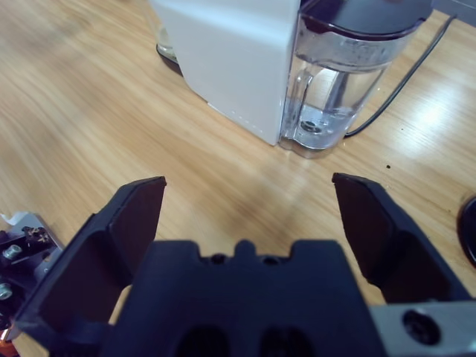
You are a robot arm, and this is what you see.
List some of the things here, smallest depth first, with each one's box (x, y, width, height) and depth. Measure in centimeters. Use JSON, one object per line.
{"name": "black round object", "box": [402, 310, 39, 36], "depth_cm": 4.7}
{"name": "black round object", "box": [300, 0, 133, 41], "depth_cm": 13.9}
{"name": "white coffee machine", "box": [143, 0, 289, 157], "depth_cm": 19.1}

